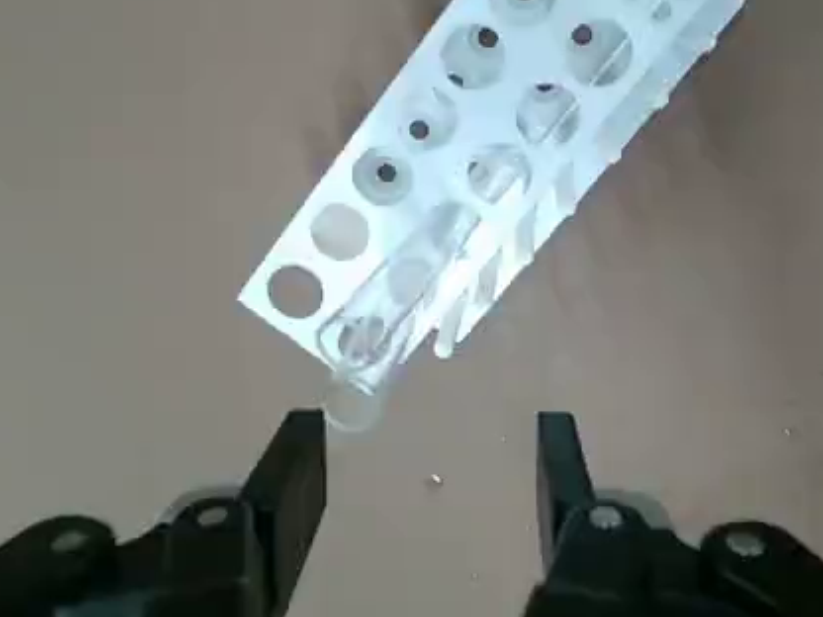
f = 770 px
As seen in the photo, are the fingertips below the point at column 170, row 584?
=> No.
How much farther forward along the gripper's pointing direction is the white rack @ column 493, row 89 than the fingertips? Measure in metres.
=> 0.130 m.
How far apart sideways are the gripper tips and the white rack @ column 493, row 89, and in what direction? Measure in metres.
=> 0.013 m to the right.
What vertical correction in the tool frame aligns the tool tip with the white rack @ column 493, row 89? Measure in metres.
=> 0.075 m up.
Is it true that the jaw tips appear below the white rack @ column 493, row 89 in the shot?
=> Yes.
